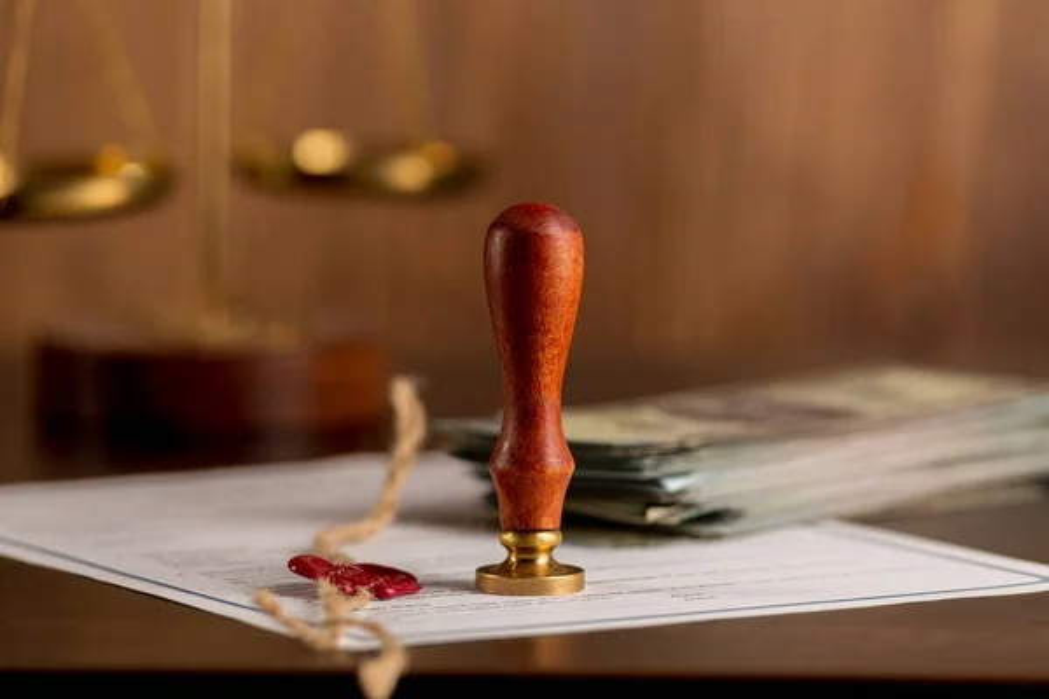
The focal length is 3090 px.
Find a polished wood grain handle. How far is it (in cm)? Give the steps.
Pixel: (530, 355)
Edges: (530, 530), (534, 205)
Apparent size = √((534 - 530)² + (530 - 205)²) = 325 px
Physical size ≈ 7.6 cm
Distance from the camera = focal length × physical size / apparent size = 3090 × 7.6 / 325 = 72.3 cm
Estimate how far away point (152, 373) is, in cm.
107.7
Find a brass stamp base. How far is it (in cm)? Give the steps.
Pixel: (530, 568)
Edges: (478, 568), (581, 568)
Apparent size = 581 - 478 = 103 px
Physical size ≈ 2.4 cm
Distance from the camera = focal length × physical size / apparent size = 3090 × 2.4 / 103 = 72.0 cm
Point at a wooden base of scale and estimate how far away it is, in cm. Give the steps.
Pixel: (208, 394)
Edges: (34, 390), (387, 401)
Apparent size = √((387 - 34)² + (401 - 390)²) = 353 px
Physical size ≈ 12.4 cm
Distance from the camera = focal length × physical size / apparent size = 3090 × 12.4 / 353 = 108.5 cm
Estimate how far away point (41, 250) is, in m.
1.52
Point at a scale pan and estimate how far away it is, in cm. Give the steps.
Pixel: (359, 166)
Edges: (236, 163), (479, 172)
Apparent size = √((479 - 236)² + (172 - 163)²) = 243 px
Physical size ≈ 9.2 cm
Distance from the camera = focal length × physical size / apparent size = 3090 × 9.2 / 243 = 117.0 cm
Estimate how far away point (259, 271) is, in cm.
152.2
